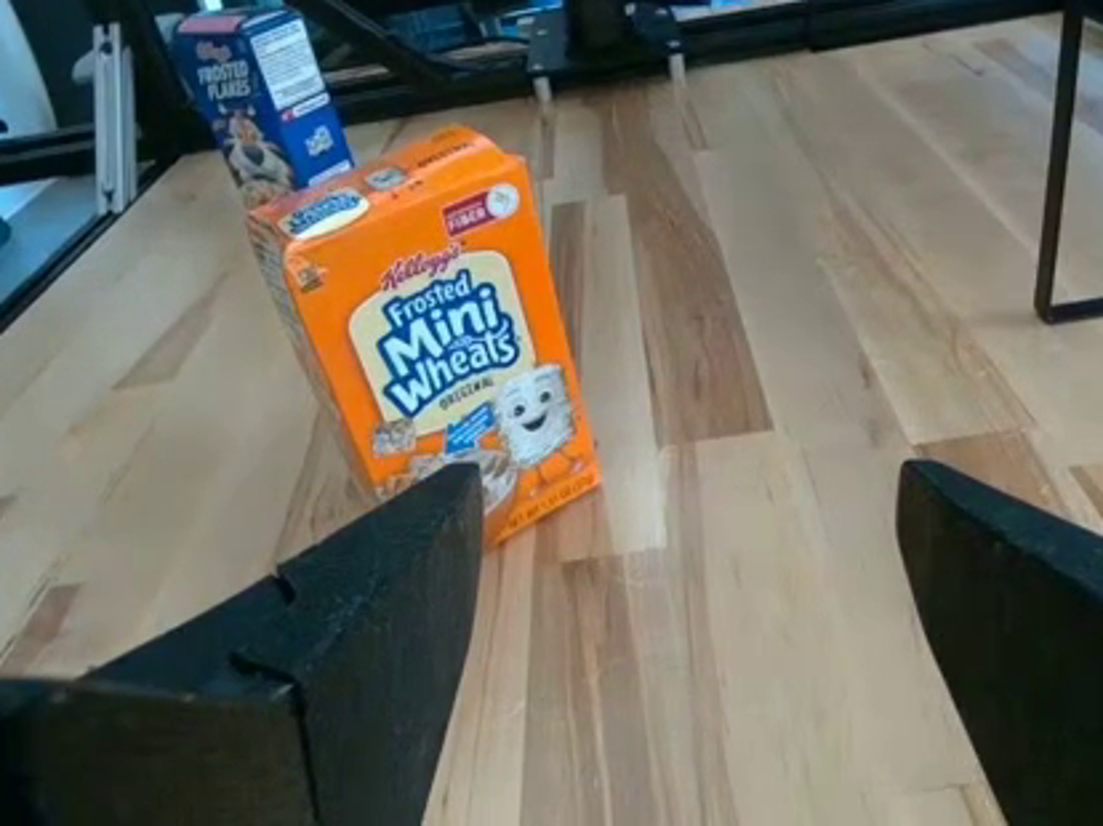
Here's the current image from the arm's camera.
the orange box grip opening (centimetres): 7.5
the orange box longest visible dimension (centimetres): 12.6
